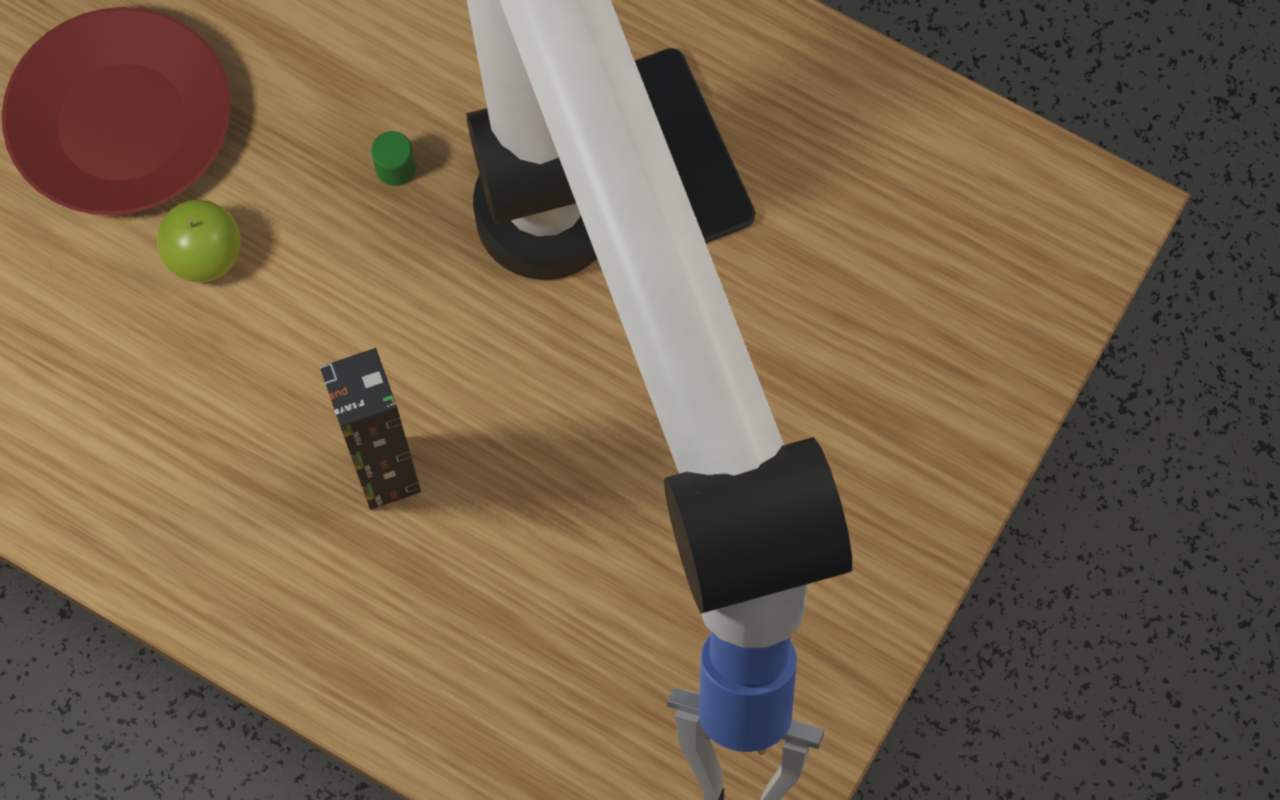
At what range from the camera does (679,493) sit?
1.392m

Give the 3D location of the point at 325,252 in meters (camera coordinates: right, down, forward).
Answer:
(-0.230, -0.108, 1.874)

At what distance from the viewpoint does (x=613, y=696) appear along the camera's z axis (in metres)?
1.768

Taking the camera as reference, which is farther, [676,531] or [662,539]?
[662,539]

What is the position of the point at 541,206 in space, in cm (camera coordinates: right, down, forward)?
(-6.8, -13.3, 176.3)

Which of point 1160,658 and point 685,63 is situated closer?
point 685,63

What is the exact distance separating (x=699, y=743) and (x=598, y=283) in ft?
1.389

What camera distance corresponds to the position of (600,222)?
1.441m

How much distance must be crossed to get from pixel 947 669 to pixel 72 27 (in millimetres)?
1013

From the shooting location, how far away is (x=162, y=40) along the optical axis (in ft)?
6.274

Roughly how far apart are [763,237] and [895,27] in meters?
0.798

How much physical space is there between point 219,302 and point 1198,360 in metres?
1.062

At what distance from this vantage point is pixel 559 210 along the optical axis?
71.00 inches

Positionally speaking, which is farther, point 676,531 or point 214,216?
point 214,216

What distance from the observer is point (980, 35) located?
2.609 meters

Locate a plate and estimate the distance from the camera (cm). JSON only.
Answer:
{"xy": [116, 111], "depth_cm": 190.6}

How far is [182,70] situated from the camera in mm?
1911

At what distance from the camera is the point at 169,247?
1.824 metres
